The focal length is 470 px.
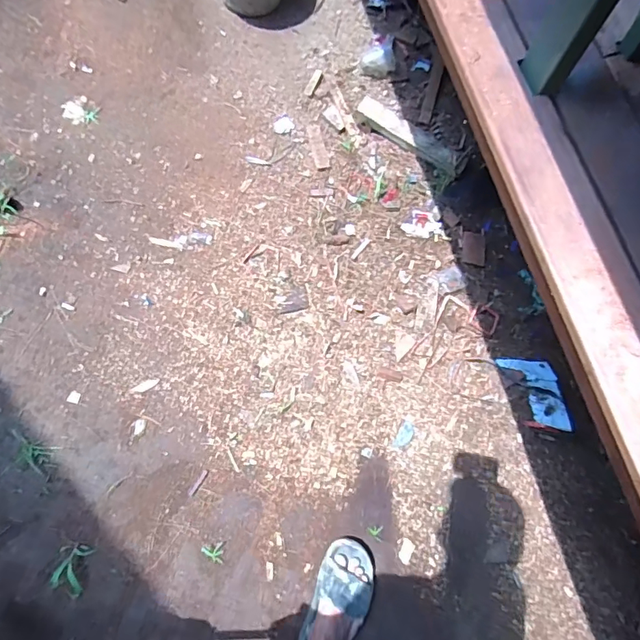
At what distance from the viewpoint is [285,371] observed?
44.39 inches

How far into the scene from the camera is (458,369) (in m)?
1.103

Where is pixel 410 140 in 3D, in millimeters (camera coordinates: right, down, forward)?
(238, -474, 1235)

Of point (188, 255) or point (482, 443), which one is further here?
point (188, 255)

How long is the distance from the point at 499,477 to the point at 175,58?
4.531 ft

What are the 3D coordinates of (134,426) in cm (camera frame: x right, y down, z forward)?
(-42.5, 24.5, 107.0)

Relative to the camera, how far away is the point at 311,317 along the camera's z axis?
1153mm

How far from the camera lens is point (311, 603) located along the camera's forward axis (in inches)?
38.50

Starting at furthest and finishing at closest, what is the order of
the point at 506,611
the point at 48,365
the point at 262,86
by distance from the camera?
the point at 262,86, the point at 48,365, the point at 506,611

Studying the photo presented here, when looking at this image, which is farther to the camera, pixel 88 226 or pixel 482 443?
pixel 88 226

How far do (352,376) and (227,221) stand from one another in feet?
1.676

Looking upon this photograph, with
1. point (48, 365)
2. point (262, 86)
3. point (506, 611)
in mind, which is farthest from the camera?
point (262, 86)

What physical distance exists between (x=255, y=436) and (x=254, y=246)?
0.476 meters

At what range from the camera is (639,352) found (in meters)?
0.483

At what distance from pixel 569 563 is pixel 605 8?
1060 millimetres

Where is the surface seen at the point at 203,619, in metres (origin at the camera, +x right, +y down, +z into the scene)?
(-0.241, 0.618, 0.965)

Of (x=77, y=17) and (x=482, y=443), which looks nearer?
(x=482, y=443)

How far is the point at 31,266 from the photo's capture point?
1144 millimetres

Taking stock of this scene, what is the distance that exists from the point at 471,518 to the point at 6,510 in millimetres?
1000

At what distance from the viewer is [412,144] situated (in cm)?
124.0

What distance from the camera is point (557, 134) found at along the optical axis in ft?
1.853

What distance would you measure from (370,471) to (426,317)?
1.255 ft

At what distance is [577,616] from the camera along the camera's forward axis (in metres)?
0.990
